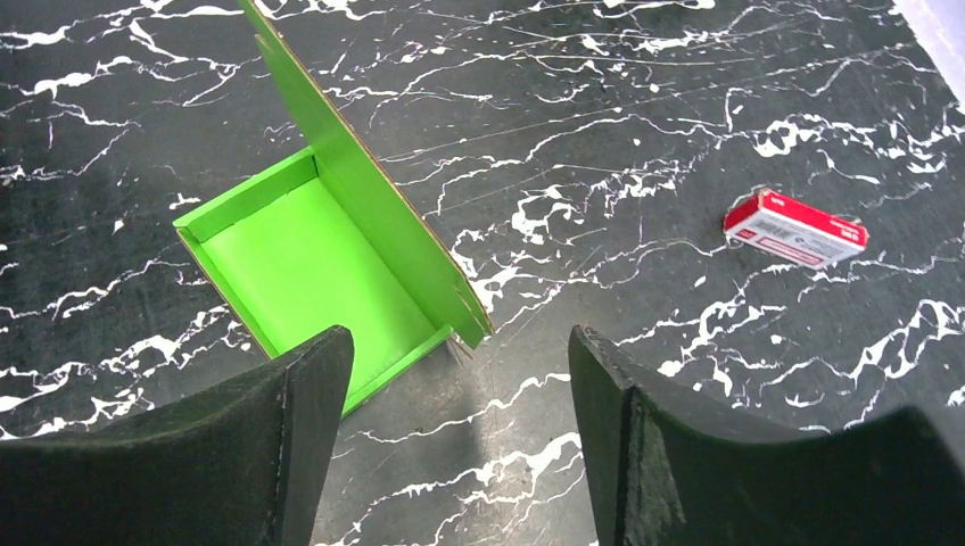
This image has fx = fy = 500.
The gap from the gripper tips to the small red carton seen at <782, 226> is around 24.5 cm.
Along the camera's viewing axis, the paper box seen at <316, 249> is 27.6 cm out.
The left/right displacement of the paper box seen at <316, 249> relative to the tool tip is 8.4 cm left.
